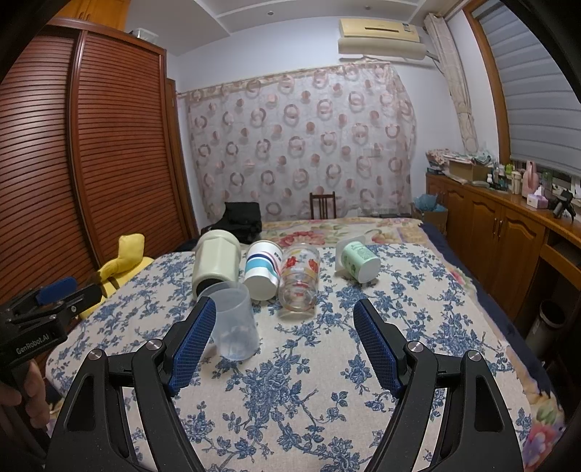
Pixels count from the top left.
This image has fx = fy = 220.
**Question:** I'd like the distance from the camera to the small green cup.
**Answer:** Somewhere near 1.1 feet.

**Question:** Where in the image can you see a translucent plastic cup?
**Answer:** (232, 320)

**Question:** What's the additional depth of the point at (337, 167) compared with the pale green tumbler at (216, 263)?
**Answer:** I'd say 5.5 feet.

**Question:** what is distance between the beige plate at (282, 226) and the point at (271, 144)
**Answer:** I can't see the beige plate here.

